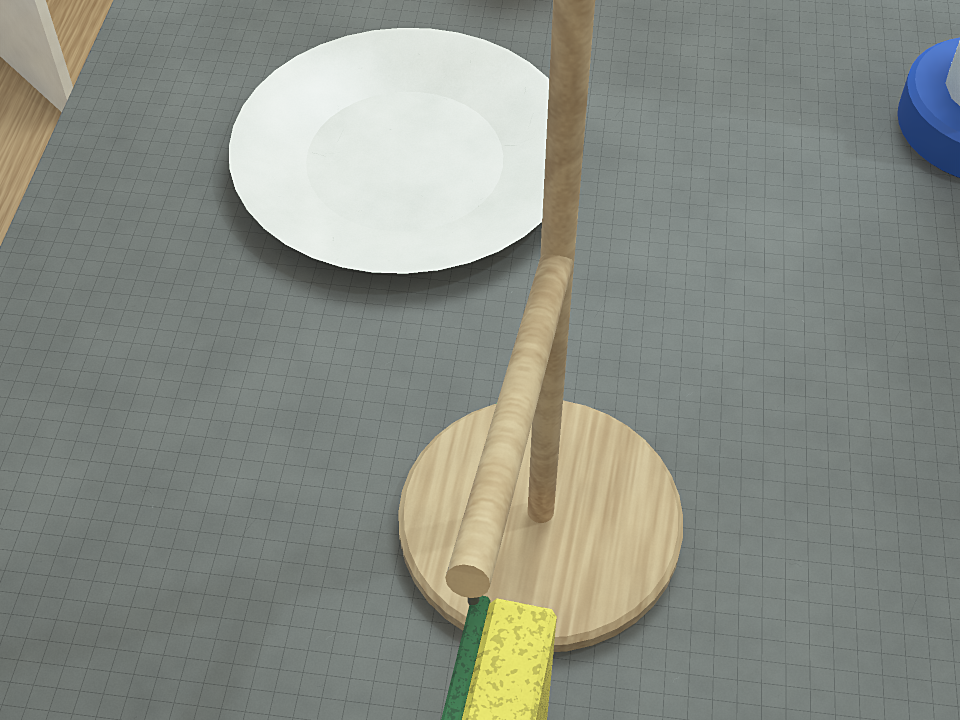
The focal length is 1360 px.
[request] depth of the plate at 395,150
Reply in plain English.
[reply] The camera is separated from the plate at 395,150 by 89.6 centimetres.
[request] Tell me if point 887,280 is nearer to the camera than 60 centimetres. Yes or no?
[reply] No.
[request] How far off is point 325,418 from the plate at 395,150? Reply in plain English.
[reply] The Euclidean distance from the plate at 395,150 to point 325,418 measures 21.4 centimetres.
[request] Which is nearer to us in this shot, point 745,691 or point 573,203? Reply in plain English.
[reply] Between point 745,691 and point 573,203, the one that comes first in depth is point 573,203.
